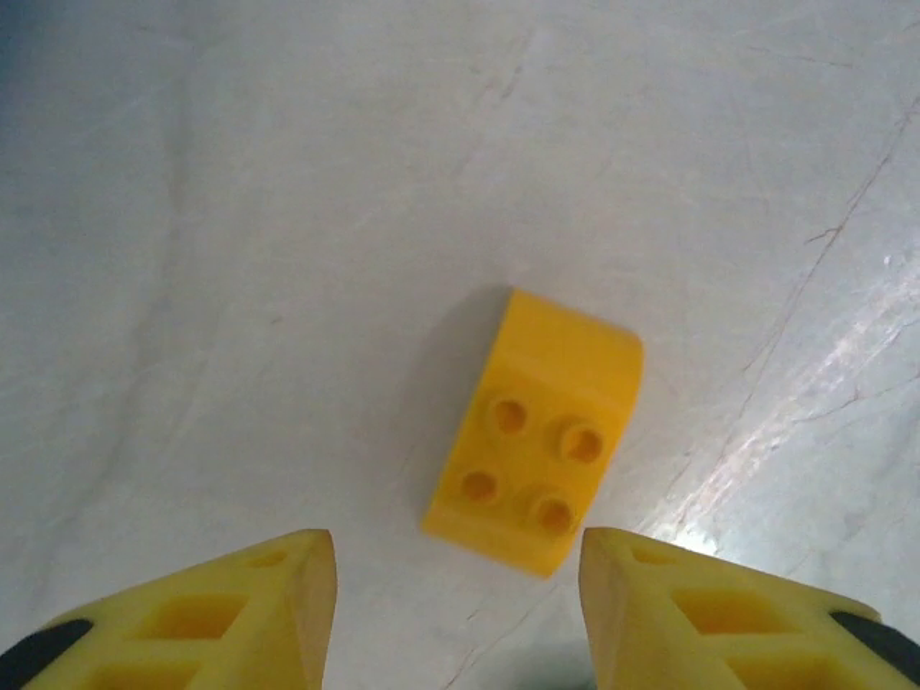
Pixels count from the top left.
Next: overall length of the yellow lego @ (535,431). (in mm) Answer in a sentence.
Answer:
Physically, the yellow lego @ (535,431) is about 57 mm in length.
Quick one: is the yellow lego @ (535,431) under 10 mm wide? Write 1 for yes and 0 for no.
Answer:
0
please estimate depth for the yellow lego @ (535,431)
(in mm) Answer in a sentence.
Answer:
The yellow lego @ (535,431) has a depth from the camera of 117 mm.
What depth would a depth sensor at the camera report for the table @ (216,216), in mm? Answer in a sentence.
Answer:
The depth of the table @ (216,216) is 134 mm.
